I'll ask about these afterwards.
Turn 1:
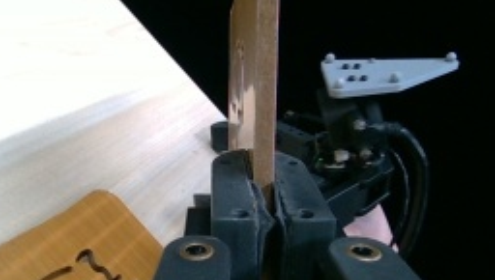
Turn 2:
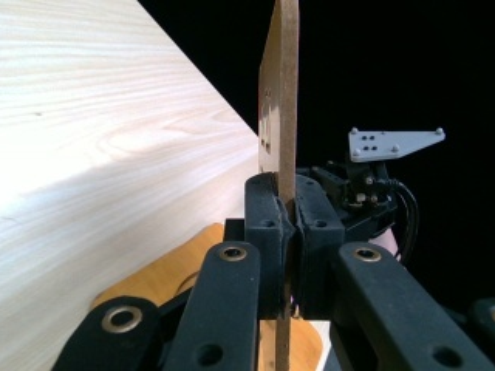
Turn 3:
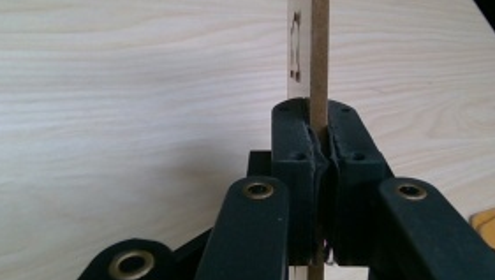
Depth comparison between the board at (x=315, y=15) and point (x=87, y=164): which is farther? Point (x=87, y=164).
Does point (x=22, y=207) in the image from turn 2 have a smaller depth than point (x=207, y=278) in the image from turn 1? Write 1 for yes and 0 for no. 0
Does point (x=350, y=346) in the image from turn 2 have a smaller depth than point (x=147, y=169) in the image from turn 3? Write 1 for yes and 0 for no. 1
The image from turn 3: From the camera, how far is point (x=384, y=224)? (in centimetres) 7.0 cm.
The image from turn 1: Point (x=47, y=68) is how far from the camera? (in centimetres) 27.0 cm.
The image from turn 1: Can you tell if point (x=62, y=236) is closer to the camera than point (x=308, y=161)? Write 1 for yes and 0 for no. 1
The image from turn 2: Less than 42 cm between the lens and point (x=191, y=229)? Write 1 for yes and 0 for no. 1
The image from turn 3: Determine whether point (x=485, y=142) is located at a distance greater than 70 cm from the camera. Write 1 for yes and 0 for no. 0
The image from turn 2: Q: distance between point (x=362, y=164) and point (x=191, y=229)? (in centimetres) 16.3 cm.
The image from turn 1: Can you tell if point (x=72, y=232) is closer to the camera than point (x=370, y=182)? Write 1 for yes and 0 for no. 1
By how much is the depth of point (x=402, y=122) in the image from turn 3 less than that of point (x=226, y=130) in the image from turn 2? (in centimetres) 6.5 cm.
